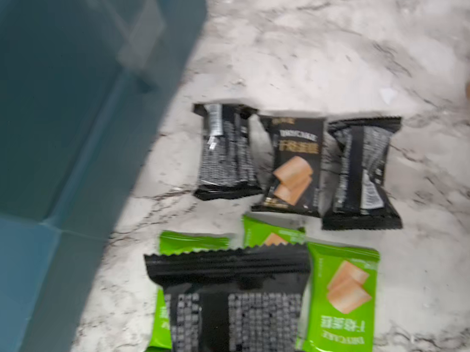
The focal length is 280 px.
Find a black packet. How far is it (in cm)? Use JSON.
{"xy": [233, 309], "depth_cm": 8.7}
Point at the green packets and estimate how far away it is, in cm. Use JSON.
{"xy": [342, 304], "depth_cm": 19.6}
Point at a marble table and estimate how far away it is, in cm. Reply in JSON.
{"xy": [433, 67], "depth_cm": 24.3}
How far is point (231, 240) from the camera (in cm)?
22.2
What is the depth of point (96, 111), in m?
0.154
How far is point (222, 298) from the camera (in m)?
0.088
